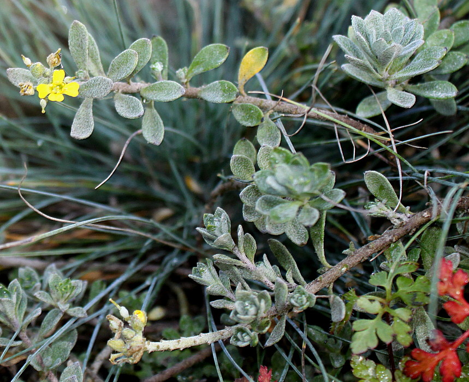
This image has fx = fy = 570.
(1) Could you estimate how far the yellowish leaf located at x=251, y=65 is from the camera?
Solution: ~10.3 centimetres
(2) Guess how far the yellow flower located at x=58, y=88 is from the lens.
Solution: ~9.5 centimetres
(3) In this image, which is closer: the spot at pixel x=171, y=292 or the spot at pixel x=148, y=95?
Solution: the spot at pixel x=148, y=95
